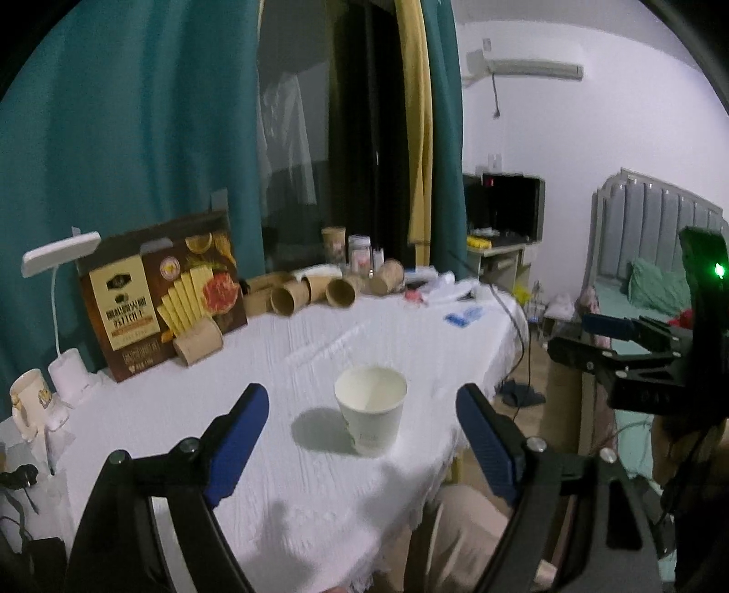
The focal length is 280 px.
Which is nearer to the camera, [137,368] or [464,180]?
[137,368]

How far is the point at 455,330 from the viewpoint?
524mm

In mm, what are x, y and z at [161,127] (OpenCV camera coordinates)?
(-441, -405, 398)

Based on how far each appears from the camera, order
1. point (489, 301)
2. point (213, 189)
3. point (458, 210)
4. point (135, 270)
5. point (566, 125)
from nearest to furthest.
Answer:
point (135, 270) < point (213, 189) < point (489, 301) < point (458, 210) < point (566, 125)

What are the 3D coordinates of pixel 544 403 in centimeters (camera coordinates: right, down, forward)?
(99.3, 50.3, 122.4)

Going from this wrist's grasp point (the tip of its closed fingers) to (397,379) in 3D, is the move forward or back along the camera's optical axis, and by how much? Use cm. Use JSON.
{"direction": "forward", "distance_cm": 15.2}

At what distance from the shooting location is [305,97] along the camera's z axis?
124.0 cm

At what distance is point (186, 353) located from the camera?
42.2 cm

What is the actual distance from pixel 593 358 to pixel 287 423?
1.086 ft

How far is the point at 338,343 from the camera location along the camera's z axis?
19.94 inches

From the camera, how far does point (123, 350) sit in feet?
1.235

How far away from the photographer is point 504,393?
4.377ft

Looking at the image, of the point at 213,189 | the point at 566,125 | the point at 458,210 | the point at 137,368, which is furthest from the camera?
the point at 566,125

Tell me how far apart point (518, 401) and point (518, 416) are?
0.102m

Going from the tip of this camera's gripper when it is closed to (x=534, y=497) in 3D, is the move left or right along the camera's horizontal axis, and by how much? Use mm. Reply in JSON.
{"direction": "right", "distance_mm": 44}

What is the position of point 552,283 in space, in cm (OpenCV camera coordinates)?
(151.1, -21.3, 182.8)

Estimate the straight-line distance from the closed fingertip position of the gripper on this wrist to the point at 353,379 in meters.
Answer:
0.166

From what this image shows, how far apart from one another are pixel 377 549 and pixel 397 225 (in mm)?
1258

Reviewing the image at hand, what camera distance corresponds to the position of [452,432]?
0.303 meters

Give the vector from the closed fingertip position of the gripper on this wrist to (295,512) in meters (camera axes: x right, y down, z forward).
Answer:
(-0.062, 0.158, 0.082)

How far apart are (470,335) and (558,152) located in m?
1.988

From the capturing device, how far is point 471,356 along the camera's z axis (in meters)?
0.444

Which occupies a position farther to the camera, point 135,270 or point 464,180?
point 464,180

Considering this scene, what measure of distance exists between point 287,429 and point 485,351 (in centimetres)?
34.3

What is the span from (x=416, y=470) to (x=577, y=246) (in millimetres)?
2172

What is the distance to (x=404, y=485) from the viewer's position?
242 mm

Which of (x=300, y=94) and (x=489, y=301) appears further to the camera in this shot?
(x=300, y=94)
